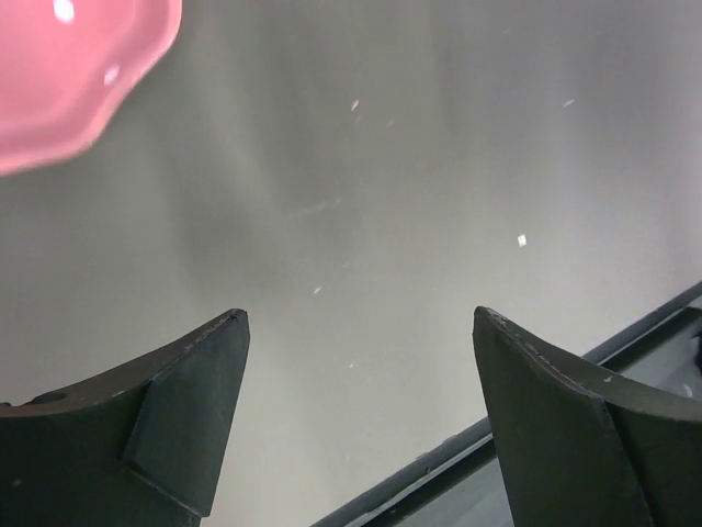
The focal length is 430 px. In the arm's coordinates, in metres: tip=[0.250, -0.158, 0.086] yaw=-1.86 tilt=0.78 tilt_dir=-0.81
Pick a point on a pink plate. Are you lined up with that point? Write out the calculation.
Pink plate: at (74, 55)
Going straight down, the gripper lands at: (294, 274)
Error right in the image ≈ -0.081 m
Error up in the image ≈ 0.091 m
Image right, in the arm's axes = (cos(yaw), sin(yaw)) = (cos(-1.86), sin(-1.86)) = (-0.285, -0.958)
Image up, in the arm's axes = (-sin(yaw), cos(yaw)) = (0.958, -0.285)
Move = error right × image right + error up × image up = -0.081 × (-0.285, -0.958) + 0.091 × (0.958, -0.285) = (0.110, 0.052) m
Goal = tip + move = (0.250, -0.158) + (0.110, 0.052) = (0.360, -0.106) m
Length of the move = √(0.110² + 0.052²) = 0.122 m
Lined up (within 0.02 m)? 0.122 ≥ 0.02, so no
